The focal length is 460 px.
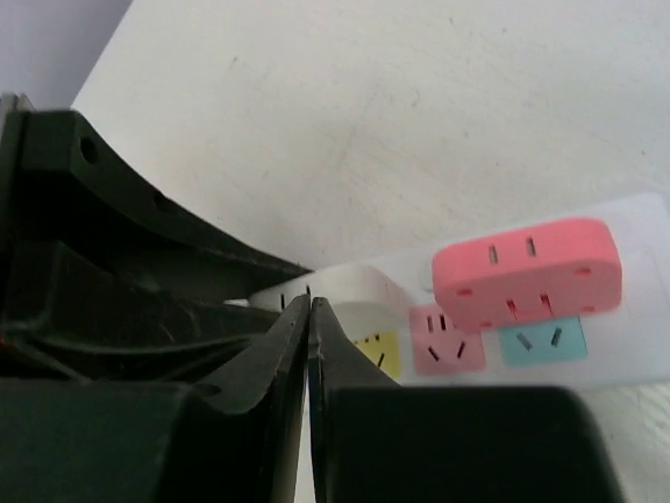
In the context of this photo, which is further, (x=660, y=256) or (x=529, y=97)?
(x=529, y=97)

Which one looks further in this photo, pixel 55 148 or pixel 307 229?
pixel 307 229

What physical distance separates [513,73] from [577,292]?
156 millimetres

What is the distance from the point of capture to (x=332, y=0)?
0.36m

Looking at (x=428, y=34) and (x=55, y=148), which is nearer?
(x=55, y=148)

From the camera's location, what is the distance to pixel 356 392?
0.03 m

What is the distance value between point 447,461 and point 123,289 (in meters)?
0.12

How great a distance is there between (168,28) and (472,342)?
0.44 m

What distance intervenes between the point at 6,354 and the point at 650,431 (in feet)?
0.79

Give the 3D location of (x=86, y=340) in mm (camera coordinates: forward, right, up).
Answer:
(109, -60, -22)

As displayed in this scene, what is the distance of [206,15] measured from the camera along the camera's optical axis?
437 mm

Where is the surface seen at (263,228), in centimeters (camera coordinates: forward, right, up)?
(33.5, -5.3, 1.7)

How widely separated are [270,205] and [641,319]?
237 millimetres

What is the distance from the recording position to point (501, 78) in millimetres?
272

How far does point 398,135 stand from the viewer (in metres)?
0.30

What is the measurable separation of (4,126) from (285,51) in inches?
11.28

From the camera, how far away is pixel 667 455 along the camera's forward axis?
19.3cm

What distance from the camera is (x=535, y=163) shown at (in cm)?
25.0

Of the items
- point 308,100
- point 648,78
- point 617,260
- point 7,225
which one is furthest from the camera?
point 308,100

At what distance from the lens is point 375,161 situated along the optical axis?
0.30 meters

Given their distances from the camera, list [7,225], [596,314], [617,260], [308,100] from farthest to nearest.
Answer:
[308,100]
[596,314]
[617,260]
[7,225]

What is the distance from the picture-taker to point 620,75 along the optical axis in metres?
0.24

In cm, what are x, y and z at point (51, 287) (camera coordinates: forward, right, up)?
(10.0, -6.4, -0.8)
